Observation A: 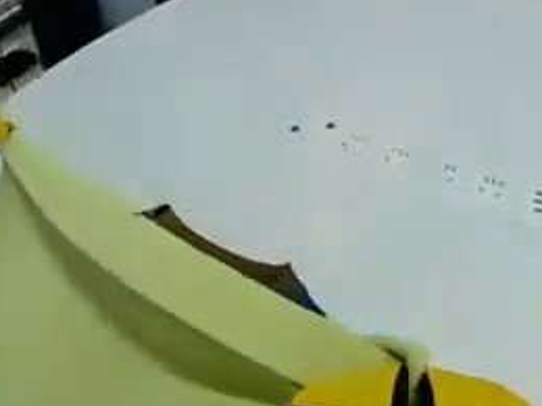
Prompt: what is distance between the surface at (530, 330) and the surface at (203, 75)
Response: Around 437 millimetres.

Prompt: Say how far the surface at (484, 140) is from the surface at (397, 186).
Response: Around 102 millimetres.

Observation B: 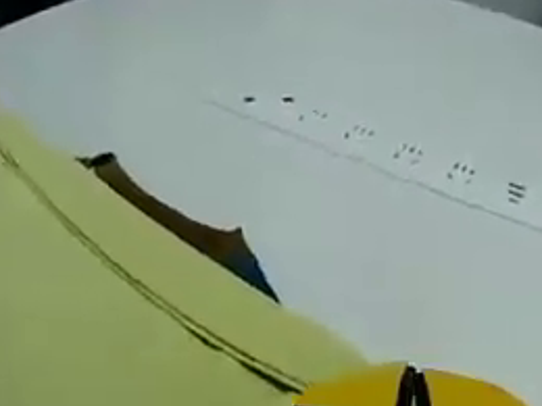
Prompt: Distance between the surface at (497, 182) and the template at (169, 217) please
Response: Around 224 millimetres.

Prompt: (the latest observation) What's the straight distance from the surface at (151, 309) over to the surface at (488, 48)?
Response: Around 533 millimetres.

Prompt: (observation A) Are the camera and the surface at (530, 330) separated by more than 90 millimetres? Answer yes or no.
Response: Yes.

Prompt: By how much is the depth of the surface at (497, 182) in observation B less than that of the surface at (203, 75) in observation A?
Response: 224 millimetres.

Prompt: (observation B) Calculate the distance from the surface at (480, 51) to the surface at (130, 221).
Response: Around 487 millimetres.

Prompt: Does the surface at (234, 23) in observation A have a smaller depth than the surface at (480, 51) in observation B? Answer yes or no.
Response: No.

